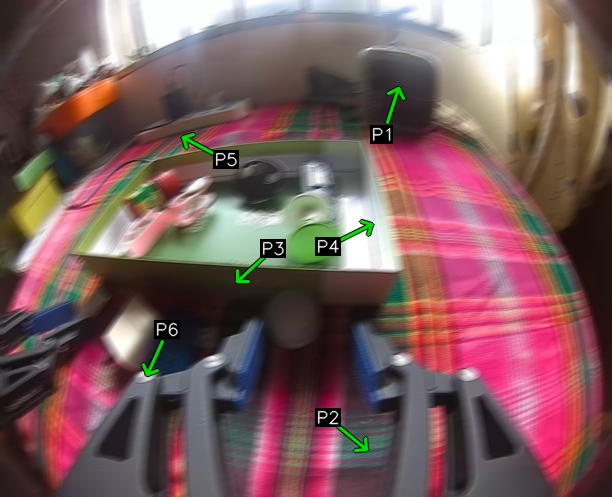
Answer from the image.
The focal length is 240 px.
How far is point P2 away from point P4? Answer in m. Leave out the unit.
0.147
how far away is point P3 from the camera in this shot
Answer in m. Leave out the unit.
0.121
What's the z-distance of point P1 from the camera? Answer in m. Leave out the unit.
0.239
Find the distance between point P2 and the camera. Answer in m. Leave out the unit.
0.082
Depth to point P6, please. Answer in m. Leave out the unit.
0.063
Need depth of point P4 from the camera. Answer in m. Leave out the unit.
0.170
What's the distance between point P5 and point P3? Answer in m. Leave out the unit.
0.386
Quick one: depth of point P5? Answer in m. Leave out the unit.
0.358
